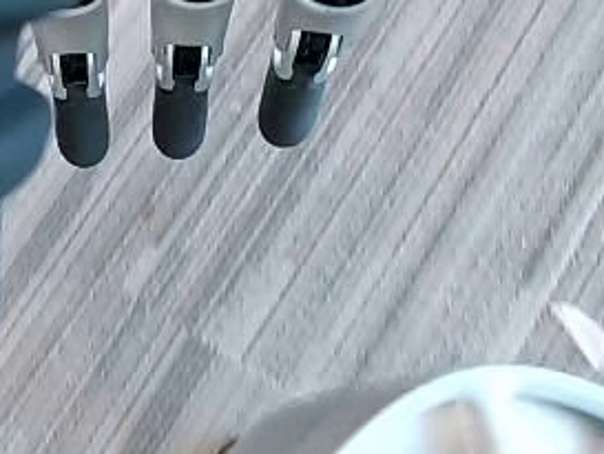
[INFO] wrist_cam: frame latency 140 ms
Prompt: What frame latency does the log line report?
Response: The log line reports a frame latency of 140 ms.

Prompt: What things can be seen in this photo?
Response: There are three robot fingers, a grey wood-look surface, a pale round-rimmed object, a small white piece at the right edge and a blue-grey shape at the left edge.

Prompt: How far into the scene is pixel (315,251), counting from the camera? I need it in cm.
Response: Depth: 58.1 centimetres.

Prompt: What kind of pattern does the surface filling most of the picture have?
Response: It has a streaky, wood-grain pattern running diagonally.

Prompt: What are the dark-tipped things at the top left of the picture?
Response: They look like three fingers of a robot hand.

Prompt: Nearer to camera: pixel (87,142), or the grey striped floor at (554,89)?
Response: The nearer one is pixel (87,142).

